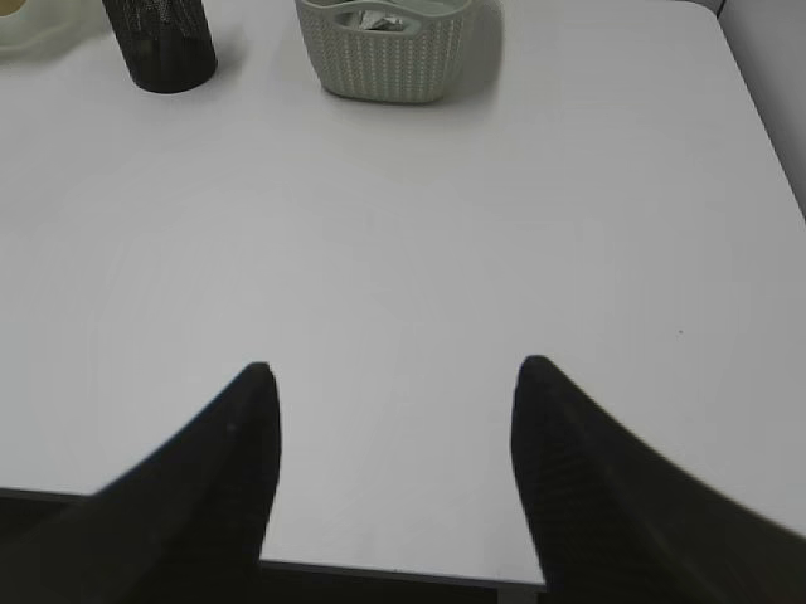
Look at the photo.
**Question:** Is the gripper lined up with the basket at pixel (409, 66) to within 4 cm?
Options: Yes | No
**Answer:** Yes

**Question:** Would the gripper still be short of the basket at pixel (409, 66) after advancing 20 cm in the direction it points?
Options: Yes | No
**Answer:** Yes

